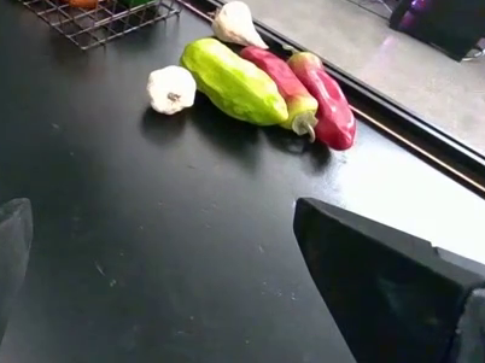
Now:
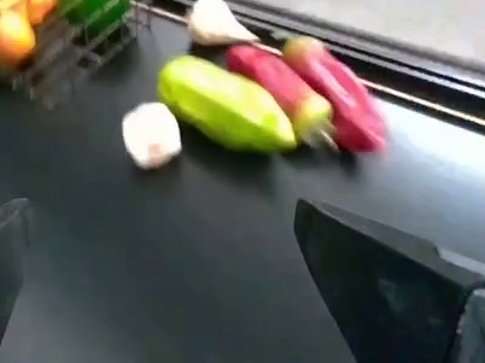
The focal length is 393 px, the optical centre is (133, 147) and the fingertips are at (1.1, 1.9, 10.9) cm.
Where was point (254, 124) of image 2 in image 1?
[259, 100]
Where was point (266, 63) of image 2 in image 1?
[274, 62]
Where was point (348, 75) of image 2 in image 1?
[335, 87]
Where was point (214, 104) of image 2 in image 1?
[230, 77]
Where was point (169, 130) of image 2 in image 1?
[188, 88]
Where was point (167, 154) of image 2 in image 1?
[181, 105]
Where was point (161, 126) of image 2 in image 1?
[183, 82]
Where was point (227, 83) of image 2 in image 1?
[244, 65]
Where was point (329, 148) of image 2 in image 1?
[309, 137]
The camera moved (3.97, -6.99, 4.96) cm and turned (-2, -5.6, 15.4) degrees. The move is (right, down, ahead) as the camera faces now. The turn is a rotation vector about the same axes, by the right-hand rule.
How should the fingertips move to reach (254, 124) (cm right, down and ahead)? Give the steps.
Match in image 1: (259, 100)
Lens distortion: small
Corrected for the turn = (259, 100) rotated by (2, 5.6, -15.4) degrees = (283, 46)
Shift in y = 46 - 124 = -78 px
Pixels from centre = 46 - 147 = -101 px
Depth = (focal length * move down - pixels from centre * move ahead) / shift = (393 * (-6.99) - (-101) * 4.96) / (-78) = (-2747.07 - (-500.96)) / (-78) = -2246.11 / (-78) = 28.8 cm
Right of the camera = (x - centre x) * depth / focal length = (254 - 133) * 28.8 / 393 = 8.9 cm
Down from the camera = (y - centre y) * depth / focal length = (124 - 147) * 28.8 / 393 = -1.7 cm
Offset = (right, down, depth) - fingertips = (8.9, -1.7, 28.8) - (1.1, 1.9, 10.9) = (7.8, -3.6, 17.9) cm
If I closed now, would that point be between the fingertips? no
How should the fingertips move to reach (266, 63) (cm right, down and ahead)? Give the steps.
Match in image 1: (274, 62)
Lens distortion: small
Corrected for the turn = (274, 62) rotated by (2, 5.6, -15.4) degrees = (289, 3)
Shift in y = 3 - 63 = -60 px
Pixels from centre = 3 - 147 = -144 px
Depth = (focal length * move down - pixels from centre * move ahead) / shift = (393 * (-6.99) - (-144) * 4.96) / (-60) = (-2747.07 - (-714.24)) / (-60) = -2032.83 / (-60) = 33.9 cm
Right of the camera = (x - centre x) * depth / focal length = (266 - 133) * 33.9 / 393 = 11.5 cm
Down from the camera = (y - centre y) * depth / focal length = (63 - 147) * 33.9 / 393 = -7.2 cm
Offset = (right, down, depth) - fingertips = (11.5, -7.2, 33.9) - (1.1, 1.9, 10.9) = (10.4, -9.1, 23.0) cm
If I closed now, would that point be between the fingertips? no
